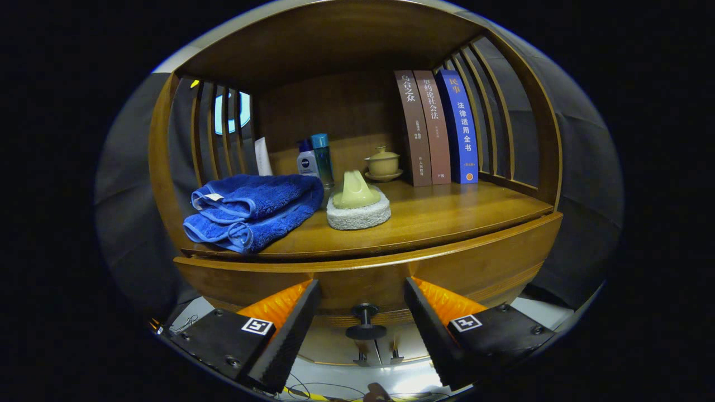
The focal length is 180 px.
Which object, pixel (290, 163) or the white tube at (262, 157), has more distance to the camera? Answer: Probably pixel (290, 163).
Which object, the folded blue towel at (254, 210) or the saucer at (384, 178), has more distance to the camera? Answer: Probably the saucer.
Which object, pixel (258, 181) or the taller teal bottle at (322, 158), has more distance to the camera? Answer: Probably the taller teal bottle at (322, 158).
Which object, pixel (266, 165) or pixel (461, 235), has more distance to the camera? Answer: Probably pixel (266, 165).
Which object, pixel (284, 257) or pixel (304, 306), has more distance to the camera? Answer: Probably pixel (284, 257).
